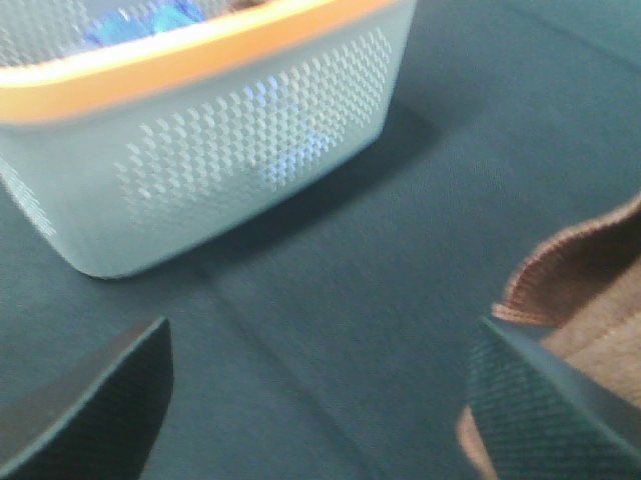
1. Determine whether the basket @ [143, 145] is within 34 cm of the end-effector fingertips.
yes
